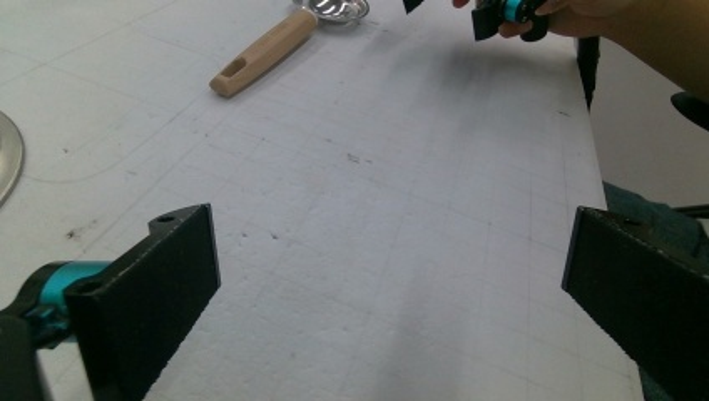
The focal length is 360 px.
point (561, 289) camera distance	18 cm
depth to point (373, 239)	19 cm
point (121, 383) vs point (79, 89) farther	point (79, 89)
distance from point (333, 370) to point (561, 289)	12 cm
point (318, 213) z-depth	19 cm
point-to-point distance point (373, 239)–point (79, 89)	21 cm
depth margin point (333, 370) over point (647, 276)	7 cm
